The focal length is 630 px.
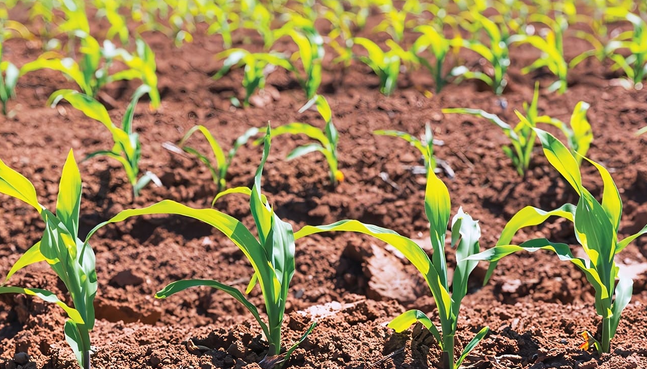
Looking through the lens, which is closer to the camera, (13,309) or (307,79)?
(13,309)

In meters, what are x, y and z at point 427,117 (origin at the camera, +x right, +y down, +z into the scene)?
(0.55, -0.36, 3.36)

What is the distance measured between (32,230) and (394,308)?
4.91 feet

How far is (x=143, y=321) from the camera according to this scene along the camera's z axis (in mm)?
2211

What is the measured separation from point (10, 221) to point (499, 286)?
1954 mm

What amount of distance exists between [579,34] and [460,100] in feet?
6.54

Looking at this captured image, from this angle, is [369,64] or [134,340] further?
[369,64]

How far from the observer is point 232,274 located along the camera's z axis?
2.36 m

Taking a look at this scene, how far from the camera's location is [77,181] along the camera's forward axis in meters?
1.65

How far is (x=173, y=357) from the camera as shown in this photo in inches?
68.6

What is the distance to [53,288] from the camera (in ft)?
7.10

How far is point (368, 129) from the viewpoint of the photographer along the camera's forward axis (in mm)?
3275

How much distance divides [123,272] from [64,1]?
9.21 ft

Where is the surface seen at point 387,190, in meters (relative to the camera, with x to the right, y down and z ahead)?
(0.28, 0.03, 2.79)

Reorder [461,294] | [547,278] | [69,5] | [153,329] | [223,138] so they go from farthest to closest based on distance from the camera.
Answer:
[69,5] > [223,138] > [547,278] > [153,329] > [461,294]

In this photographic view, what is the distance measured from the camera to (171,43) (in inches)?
198

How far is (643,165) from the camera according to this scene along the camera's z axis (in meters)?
2.82

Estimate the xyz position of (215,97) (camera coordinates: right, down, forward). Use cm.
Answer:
(-65, -53, 382)

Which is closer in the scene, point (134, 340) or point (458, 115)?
point (134, 340)

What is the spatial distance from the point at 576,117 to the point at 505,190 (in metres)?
0.43

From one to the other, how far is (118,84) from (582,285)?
3082mm

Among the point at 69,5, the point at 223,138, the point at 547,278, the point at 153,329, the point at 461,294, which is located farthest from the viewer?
the point at 69,5

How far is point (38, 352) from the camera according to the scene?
1.78 metres
